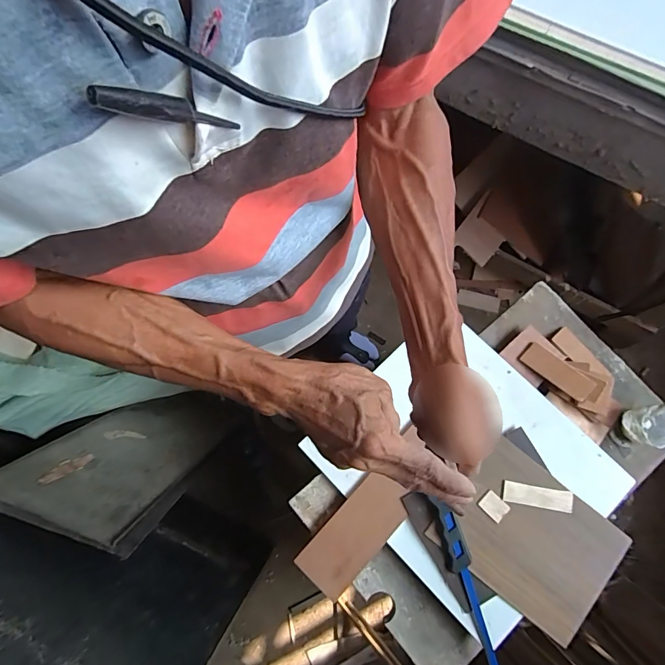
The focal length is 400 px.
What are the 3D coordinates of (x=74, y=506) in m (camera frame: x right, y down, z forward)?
(-0.450, 0.307, 0.703)

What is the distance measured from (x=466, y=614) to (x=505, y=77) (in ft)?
2.843

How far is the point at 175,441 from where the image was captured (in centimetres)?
96.5

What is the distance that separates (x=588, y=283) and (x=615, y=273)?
0.117 metres

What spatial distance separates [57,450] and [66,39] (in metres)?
0.886

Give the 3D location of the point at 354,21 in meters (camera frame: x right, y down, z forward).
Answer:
(0.011, -0.147, 0.202)

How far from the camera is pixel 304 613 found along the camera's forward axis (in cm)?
105.0

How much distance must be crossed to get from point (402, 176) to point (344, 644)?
46.87 inches

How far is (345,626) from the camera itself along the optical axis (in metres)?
1.047

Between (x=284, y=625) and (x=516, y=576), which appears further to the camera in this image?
(x=284, y=625)

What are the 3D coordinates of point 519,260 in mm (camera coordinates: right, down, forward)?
(541, -203, 1151)

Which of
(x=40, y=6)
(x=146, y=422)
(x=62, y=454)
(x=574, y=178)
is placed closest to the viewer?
(x=40, y=6)

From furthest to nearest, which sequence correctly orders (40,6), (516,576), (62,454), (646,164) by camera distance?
(62,454), (646,164), (516,576), (40,6)

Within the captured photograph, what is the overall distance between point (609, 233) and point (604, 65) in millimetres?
760

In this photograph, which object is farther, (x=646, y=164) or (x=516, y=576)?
(x=646, y=164)

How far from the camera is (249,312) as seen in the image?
399mm

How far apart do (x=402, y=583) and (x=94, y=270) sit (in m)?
0.584

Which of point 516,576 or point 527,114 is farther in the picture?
point 527,114

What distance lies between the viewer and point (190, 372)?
302 millimetres

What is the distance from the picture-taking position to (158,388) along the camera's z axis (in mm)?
1070

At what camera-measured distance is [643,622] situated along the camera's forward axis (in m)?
0.654

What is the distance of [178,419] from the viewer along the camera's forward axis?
1.054m

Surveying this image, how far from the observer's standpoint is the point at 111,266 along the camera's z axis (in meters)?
0.259
